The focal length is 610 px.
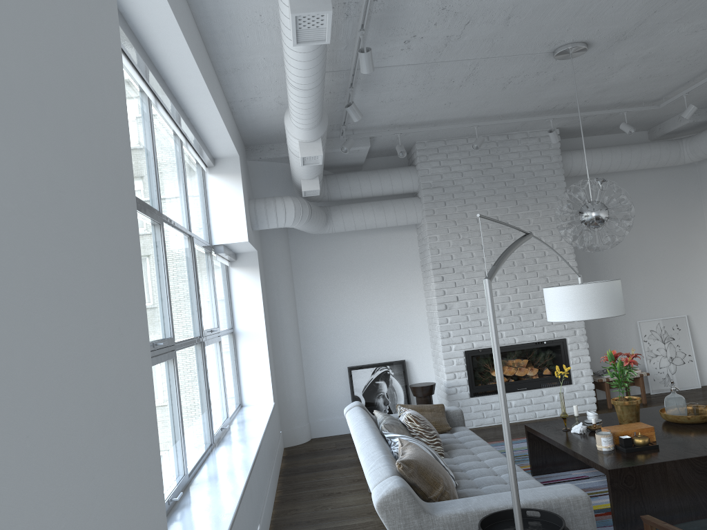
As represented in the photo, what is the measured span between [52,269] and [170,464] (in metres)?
21.9

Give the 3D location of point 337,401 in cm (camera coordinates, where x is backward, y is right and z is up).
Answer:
(-718, -19, -161)

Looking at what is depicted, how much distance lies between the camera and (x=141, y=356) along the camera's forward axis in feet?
5.48

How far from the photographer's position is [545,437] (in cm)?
440

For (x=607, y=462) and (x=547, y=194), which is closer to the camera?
(x=607, y=462)

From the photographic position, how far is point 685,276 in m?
7.59

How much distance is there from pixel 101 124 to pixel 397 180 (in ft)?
18.1

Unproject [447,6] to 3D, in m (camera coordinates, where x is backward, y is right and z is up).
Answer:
(-3.71, 0.57, 1.57)

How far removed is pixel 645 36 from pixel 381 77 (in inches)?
78.1

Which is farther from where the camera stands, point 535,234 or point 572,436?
point 535,234

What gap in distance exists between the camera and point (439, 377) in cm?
706

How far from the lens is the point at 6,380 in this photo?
932 millimetres

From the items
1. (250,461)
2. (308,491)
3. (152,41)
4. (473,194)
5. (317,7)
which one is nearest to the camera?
(317,7)

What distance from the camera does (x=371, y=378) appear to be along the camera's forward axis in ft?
23.5

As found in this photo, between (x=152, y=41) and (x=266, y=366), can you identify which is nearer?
(x=152, y=41)

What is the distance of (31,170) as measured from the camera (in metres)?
1.10

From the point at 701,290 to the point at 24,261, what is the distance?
8.18 metres

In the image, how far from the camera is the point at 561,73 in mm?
5163

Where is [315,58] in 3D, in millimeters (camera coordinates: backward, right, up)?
(-3059, -188, 1033)

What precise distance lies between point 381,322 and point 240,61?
3914 mm

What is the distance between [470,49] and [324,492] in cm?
363

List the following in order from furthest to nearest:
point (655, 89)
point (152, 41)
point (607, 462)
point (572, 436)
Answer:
point (655, 89) → point (572, 436) → point (607, 462) → point (152, 41)

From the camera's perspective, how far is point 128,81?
22.3 meters
